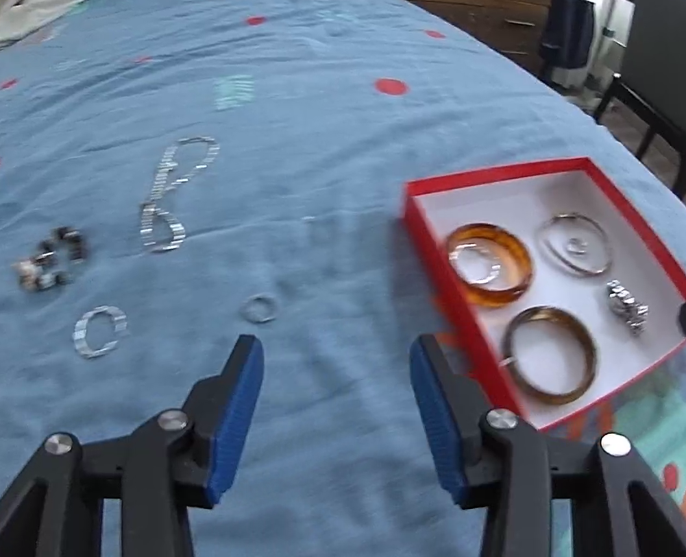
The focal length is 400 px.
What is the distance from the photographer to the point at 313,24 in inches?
25.16

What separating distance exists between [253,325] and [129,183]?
0.199 metres

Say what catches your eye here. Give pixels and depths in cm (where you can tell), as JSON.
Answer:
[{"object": "small ring", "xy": [260, 308]}, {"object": "beaded bracelet", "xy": [51, 259]}, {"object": "silver cuff", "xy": [100, 331], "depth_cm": 24.2}, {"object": "silver chain", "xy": [158, 182]}]

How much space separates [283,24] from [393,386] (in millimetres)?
689

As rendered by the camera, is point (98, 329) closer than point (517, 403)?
No

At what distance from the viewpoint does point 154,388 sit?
222 millimetres

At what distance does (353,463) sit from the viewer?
20.4 cm

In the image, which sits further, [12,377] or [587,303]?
[587,303]

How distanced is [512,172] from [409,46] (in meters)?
0.406

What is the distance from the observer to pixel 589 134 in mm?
435

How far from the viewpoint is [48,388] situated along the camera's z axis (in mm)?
213

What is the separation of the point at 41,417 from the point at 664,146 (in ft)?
6.980

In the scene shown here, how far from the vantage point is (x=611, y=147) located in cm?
42.5

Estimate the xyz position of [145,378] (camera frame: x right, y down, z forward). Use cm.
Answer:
(-12.4, 6.6, 22.6)

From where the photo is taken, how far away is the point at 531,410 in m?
0.225

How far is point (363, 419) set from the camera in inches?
8.58

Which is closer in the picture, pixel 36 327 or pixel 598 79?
pixel 36 327

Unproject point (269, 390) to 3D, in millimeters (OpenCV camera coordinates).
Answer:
(-43, 67, 227)
